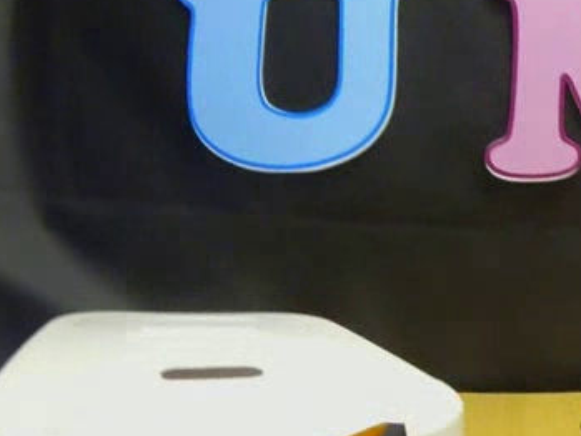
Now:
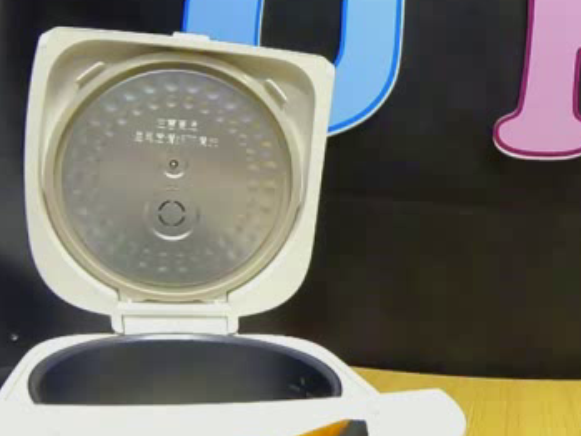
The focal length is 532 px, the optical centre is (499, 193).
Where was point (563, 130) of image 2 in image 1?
[551, 152]
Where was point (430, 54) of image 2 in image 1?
[423, 85]
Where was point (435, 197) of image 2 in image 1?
[433, 220]
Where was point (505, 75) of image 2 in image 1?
[494, 103]
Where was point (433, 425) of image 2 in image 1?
[435, 414]
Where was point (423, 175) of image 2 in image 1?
[421, 200]
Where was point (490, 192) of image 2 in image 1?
[485, 214]
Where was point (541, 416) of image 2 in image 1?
[544, 424]
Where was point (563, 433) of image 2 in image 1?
out of view
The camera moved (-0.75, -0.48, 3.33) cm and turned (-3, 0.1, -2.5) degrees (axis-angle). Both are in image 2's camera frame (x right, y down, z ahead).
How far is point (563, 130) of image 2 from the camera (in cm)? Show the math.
Same point in image 1: (551, 152)
Lens distortion: too large to triangulate
Estimated depth ≈ 59.0 cm
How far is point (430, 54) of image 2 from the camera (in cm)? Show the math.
Same point in image 1: (423, 85)
Lens distortion: too large to triangulate
Estimated depth ≈ 57.8 cm
